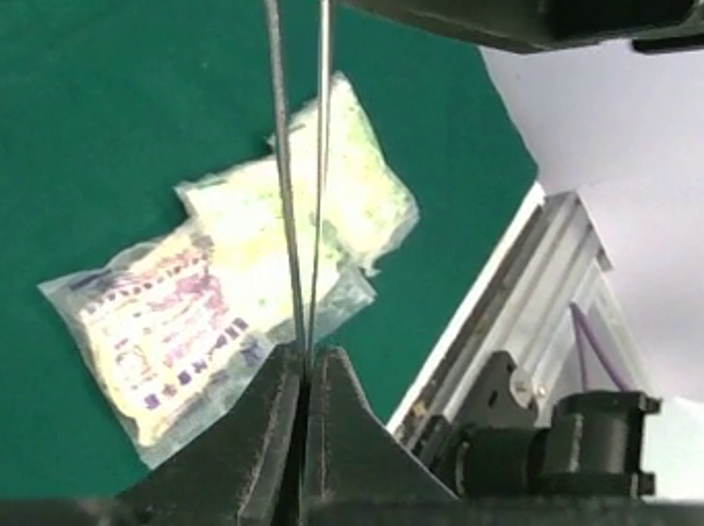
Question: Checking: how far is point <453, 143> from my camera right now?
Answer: 63.4 cm

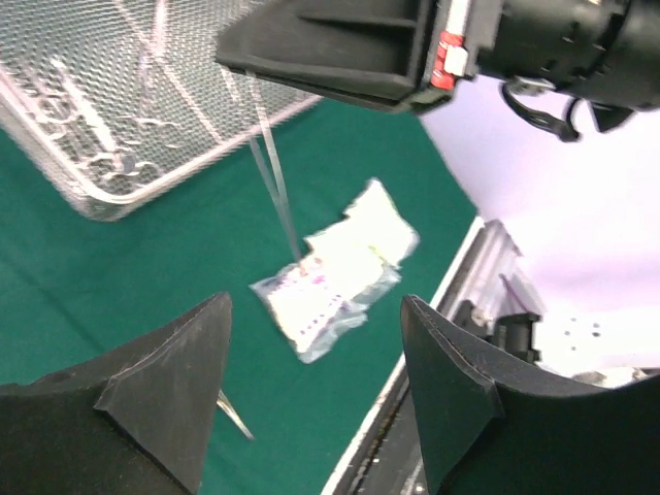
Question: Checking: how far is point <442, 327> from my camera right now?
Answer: 10.8 cm

